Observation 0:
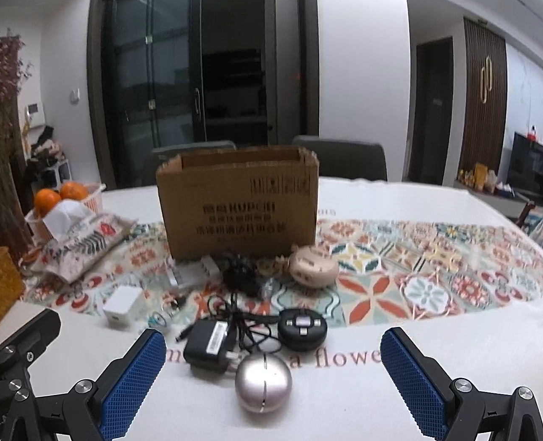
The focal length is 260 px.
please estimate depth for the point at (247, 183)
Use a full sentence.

The point at (247, 183) appears at a camera distance of 34.5 cm.

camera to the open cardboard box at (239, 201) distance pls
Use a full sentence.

From the viewpoint of this photo, the open cardboard box at (239, 201) is 35.6 cm away.

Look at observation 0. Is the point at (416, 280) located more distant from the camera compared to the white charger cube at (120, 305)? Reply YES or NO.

YES.

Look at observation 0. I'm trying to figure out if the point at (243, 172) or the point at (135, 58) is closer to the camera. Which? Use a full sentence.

Between the point at (135, 58) and the point at (243, 172), the nearer to the camera turns out to be the point at (243, 172).

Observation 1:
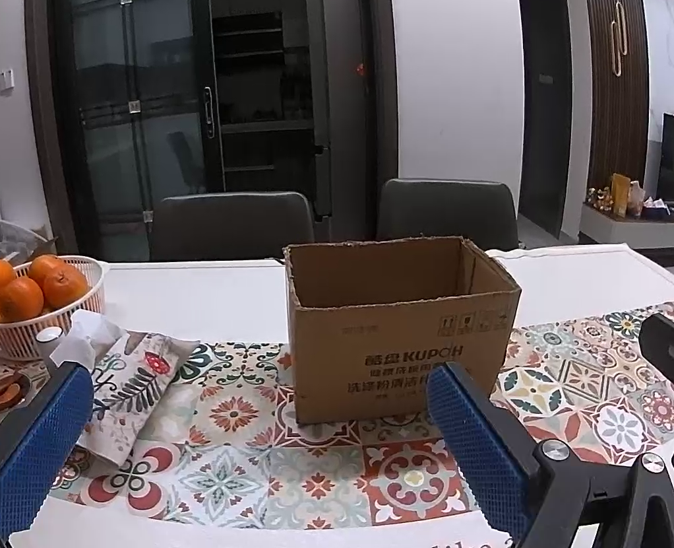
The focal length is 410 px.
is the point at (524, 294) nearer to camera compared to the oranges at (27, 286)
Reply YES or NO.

NO.

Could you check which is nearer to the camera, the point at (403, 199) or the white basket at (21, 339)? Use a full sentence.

Between the point at (403, 199) and the white basket at (21, 339), the lens is nearest to the white basket at (21, 339).

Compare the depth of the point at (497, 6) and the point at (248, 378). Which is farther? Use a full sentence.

Looking at the point at (497, 6) and the point at (248, 378), the one further back is the point at (497, 6).

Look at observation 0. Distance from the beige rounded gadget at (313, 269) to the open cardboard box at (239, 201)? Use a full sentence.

The segment joining the open cardboard box at (239, 201) and the beige rounded gadget at (313, 269) has a length of 13.5 cm.

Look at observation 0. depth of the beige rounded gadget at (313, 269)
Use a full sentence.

The beige rounded gadget at (313, 269) appears at a camera distance of 32.5 cm.

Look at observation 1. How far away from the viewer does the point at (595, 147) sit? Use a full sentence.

The point at (595, 147) has a depth from the camera of 238.2 cm.

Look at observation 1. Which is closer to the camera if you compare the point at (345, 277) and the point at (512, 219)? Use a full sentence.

Of the point at (345, 277) and the point at (512, 219), the shallower in depth is the point at (345, 277).

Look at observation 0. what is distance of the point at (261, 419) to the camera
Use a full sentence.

In camera coordinates, the point at (261, 419) has a depth of 17.8 cm.

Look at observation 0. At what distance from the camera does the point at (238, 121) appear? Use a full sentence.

The z-distance from the camera to the point at (238, 121) is 248.0 cm.

